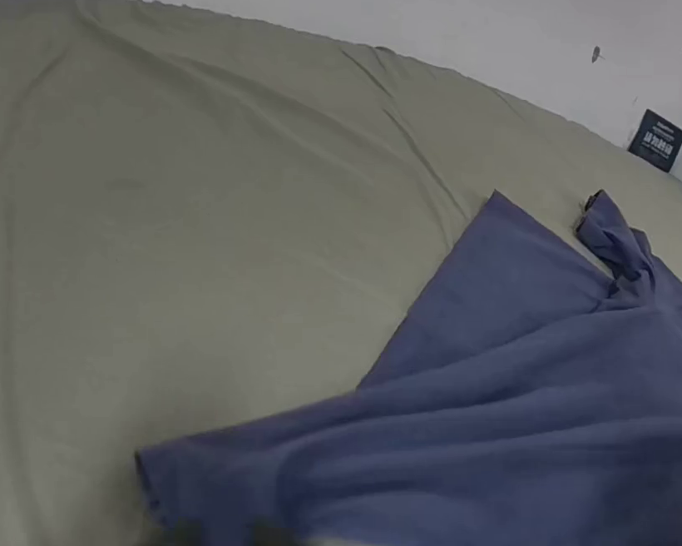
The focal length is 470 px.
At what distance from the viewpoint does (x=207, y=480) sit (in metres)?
0.17

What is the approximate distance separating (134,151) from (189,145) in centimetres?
4.8

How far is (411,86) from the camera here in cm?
72.1

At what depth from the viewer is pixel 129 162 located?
1.081 ft

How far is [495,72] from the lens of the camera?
1.11 metres

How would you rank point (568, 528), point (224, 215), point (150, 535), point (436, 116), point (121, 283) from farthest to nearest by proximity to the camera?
point (436, 116) > point (224, 215) > point (121, 283) > point (568, 528) > point (150, 535)

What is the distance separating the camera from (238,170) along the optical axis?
0.36m

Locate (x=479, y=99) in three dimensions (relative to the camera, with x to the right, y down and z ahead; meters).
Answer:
(0.259, -0.310, 0.813)

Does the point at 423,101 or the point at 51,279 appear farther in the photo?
the point at 423,101

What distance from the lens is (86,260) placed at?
24.5cm

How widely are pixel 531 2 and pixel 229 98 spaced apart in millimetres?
922

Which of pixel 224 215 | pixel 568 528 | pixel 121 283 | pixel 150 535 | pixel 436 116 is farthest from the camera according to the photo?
pixel 436 116

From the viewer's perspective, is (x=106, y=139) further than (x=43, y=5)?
No

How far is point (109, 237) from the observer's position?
0.26m

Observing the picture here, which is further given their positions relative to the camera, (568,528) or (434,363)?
(434,363)

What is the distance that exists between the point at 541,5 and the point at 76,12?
1.01m

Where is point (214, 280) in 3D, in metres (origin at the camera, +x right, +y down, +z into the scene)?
(-0.072, 0.004, 0.265)

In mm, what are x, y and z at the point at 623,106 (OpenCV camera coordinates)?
(796, -457, 1138)

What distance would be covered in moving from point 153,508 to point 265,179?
26.3 centimetres

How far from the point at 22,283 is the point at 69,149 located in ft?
0.50

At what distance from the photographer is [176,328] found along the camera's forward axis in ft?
0.76

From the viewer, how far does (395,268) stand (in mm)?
329

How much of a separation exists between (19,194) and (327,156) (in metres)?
0.26
